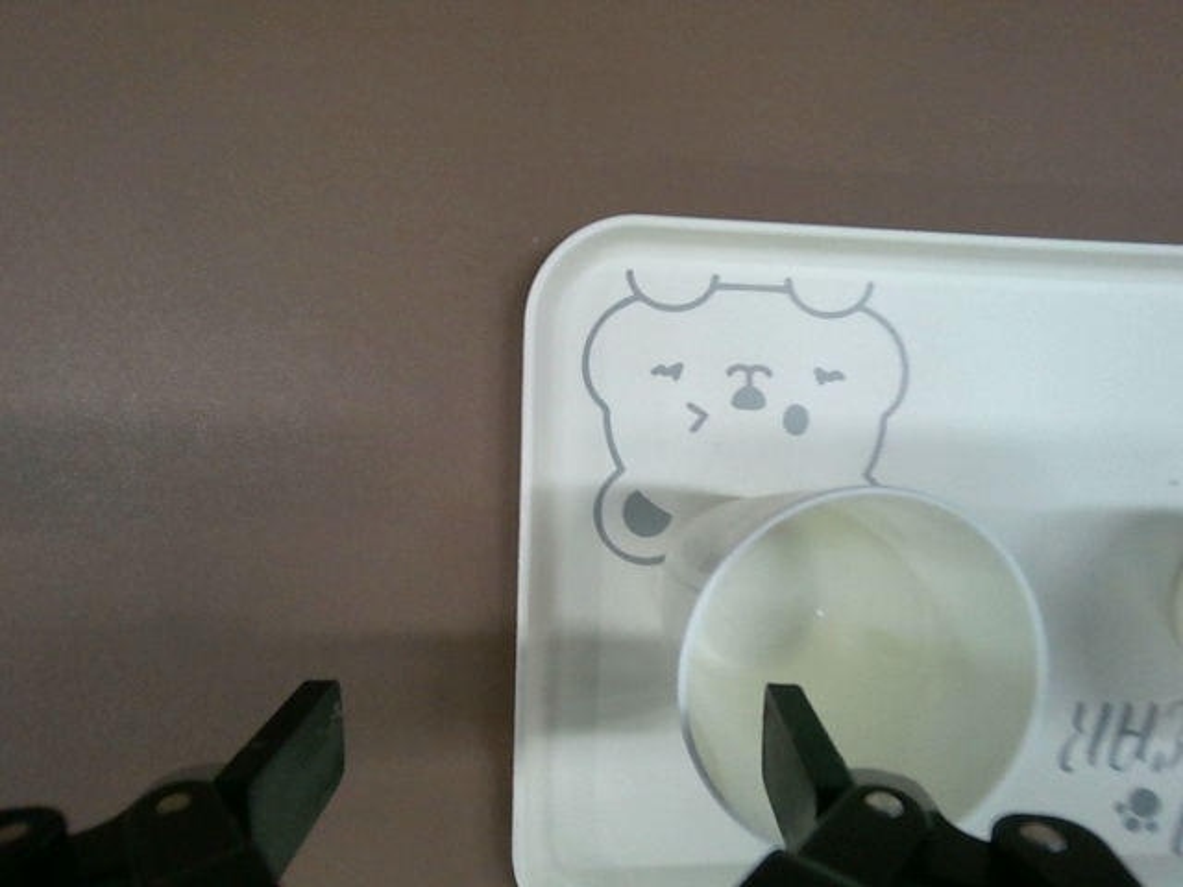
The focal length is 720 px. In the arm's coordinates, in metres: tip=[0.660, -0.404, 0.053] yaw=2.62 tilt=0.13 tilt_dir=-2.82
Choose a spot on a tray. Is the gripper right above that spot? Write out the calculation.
Tray: at (555, 555)
Going straight down, the gripper lands at: (549, 657)
Offset right in the picture ≈ 0.003 m
Offset up in the picture ≈ 0.032 m
Picture right, in the arm's axes = (cos(yaw), sin(yaw)) = (cos(2.62), sin(2.62)) = (-0.867, 0.498)
Picture up, in the arm's axes = (-sin(yaw), cos(yaw)) = (-0.498, -0.867)
Move = offset right × picture right + offset up × picture up = 0.003 × (-0.867, 0.498) + 0.032 × (-0.498, -0.867) = (-0.019, -0.026) m
New position = tip + move = (0.660, -0.404) + (-0.019, -0.026) = (0.641, -0.430) m
Length of the move = √((-0.019)² + (-0.026)²) = 0.032 m
Lined up (within 0.02 m)? 0.032 ≥ 0.02, so no
